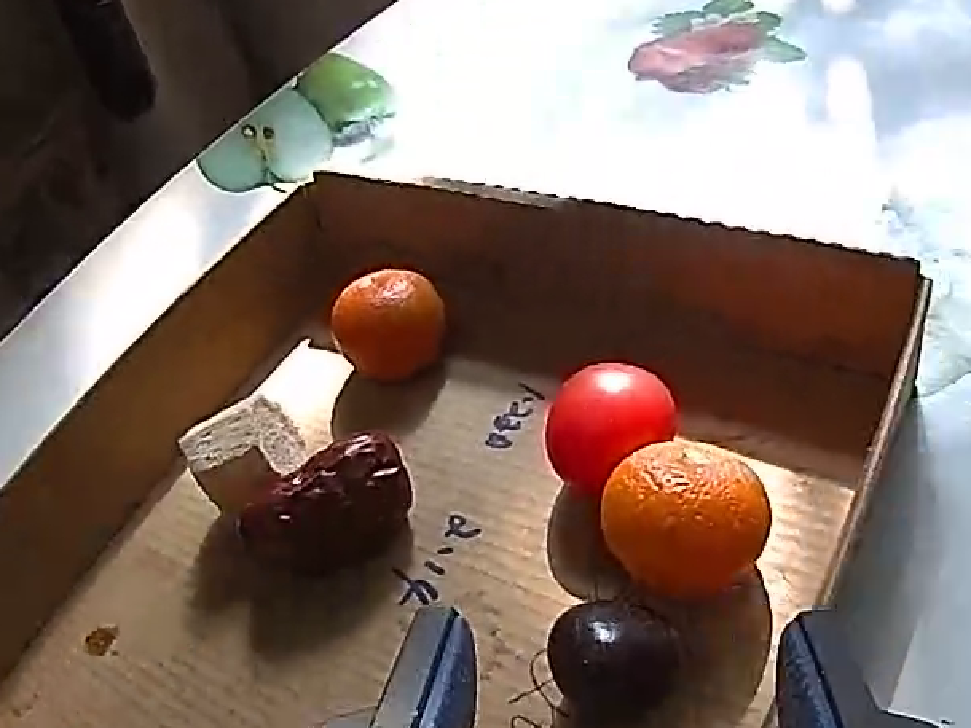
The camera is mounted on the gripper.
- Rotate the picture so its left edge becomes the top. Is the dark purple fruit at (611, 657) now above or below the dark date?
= below
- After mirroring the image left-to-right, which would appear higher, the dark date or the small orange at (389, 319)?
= the small orange
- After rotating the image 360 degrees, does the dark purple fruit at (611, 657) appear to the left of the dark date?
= no
